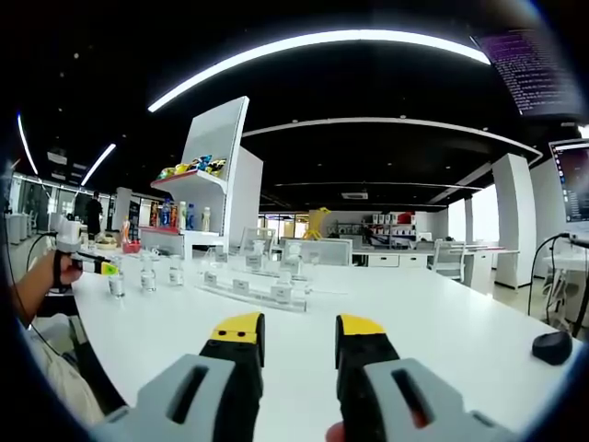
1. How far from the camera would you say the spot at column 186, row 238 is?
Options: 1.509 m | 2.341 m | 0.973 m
0.973 m
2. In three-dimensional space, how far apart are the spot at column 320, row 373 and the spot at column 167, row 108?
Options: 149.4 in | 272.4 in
149.4 in
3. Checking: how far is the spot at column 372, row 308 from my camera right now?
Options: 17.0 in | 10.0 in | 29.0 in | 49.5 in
17.0 in
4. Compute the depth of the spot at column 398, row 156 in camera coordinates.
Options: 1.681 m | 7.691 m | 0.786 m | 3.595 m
3.595 m
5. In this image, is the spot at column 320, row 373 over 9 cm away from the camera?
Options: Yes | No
Yes
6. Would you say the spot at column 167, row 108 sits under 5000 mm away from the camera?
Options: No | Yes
Yes
